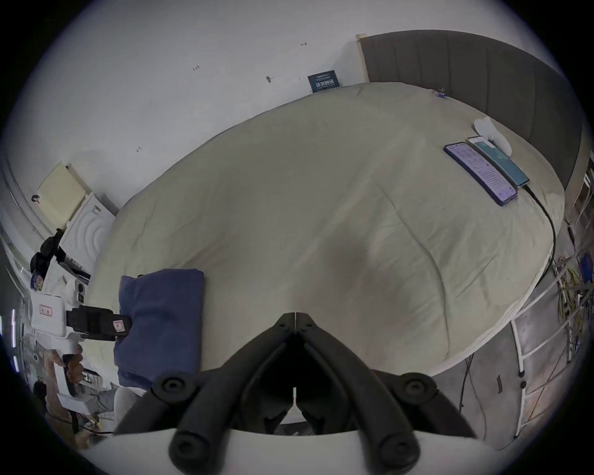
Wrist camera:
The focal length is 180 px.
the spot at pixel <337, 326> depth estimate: 15.5 centimeters
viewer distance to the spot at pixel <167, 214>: 40.7 centimeters
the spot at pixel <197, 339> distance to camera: 18.3 centimeters
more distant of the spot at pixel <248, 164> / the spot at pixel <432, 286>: the spot at pixel <248, 164>
